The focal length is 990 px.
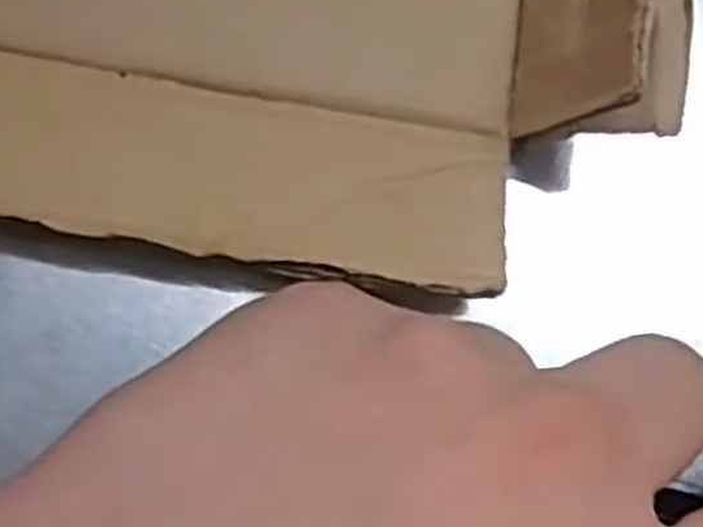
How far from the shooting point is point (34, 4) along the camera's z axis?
0.187 meters

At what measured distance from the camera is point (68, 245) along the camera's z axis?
0.583ft

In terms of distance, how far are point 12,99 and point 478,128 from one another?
9.2cm

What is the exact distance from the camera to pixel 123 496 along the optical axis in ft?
0.404

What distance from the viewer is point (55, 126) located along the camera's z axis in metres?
0.182

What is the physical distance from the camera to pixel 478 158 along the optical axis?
0.201 meters

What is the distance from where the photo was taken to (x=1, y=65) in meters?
0.184

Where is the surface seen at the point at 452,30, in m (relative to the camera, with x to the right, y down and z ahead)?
(0.020, -0.047, 0.205)

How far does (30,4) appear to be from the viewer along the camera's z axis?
18.7cm

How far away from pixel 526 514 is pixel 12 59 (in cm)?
12.7

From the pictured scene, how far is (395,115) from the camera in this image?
0.200m

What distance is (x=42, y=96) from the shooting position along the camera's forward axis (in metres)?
0.184

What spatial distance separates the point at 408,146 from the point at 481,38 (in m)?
0.028

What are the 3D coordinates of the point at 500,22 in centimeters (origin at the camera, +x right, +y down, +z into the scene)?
(3.0, -4.9, 20.7)

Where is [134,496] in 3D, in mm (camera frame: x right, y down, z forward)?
(-27, 29, 123)
